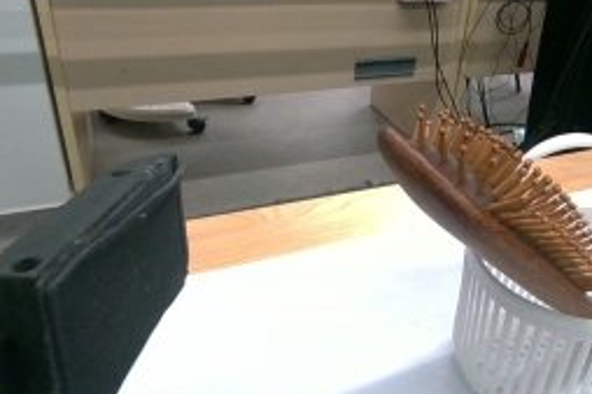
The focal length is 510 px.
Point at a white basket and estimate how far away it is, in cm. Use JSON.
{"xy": [558, 367], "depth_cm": 24.3}
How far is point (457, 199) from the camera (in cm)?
17.7
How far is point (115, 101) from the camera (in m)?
1.308
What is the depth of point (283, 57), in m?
1.439
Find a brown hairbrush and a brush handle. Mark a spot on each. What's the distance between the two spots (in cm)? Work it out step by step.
Brown hairbrush: pixel (481, 192), depth ≈ 18.7 cm
Brush handle: pixel (441, 199), depth ≈ 18.1 cm
Gap across the image ≈ 1.6 cm
Depth gap = 18.7 − 18.1 = 0.6 cm
Straight-line distance = √(gap across the image² + depth gap²) = √(1.6² + 0.6²) = 1.7 cm
